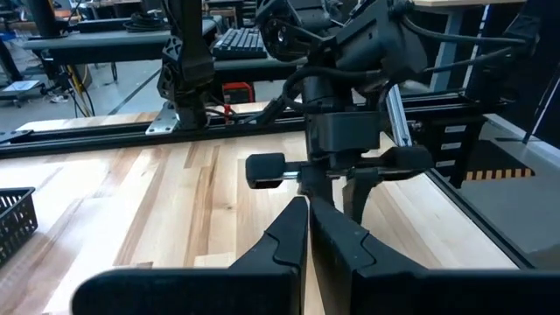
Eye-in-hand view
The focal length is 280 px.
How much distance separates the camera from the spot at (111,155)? 499 millimetres
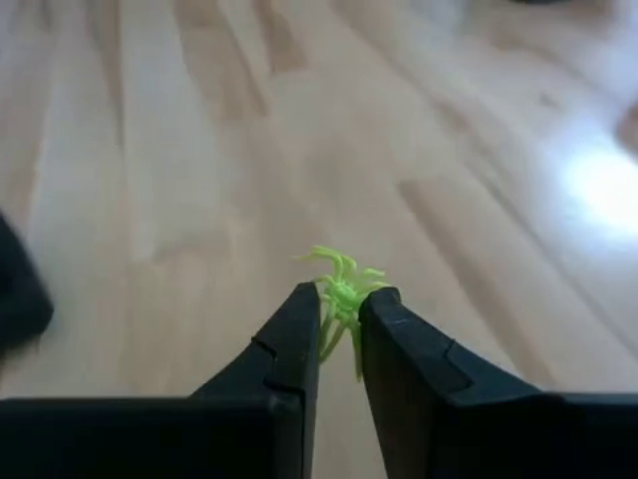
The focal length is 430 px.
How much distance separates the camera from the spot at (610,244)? 197 millimetres
